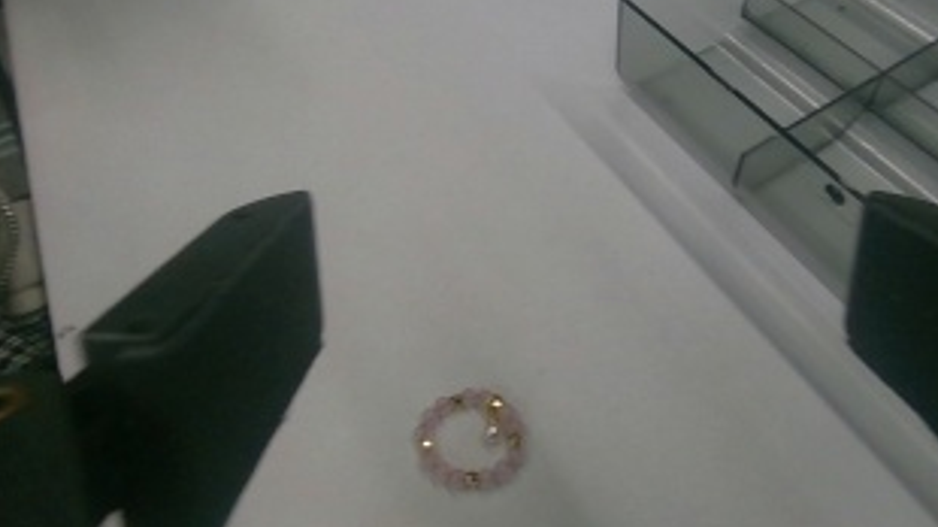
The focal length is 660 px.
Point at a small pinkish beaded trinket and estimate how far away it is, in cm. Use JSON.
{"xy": [476, 401], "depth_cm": 17.8}
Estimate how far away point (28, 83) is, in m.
0.264
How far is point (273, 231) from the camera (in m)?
0.083
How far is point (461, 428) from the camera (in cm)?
17.4
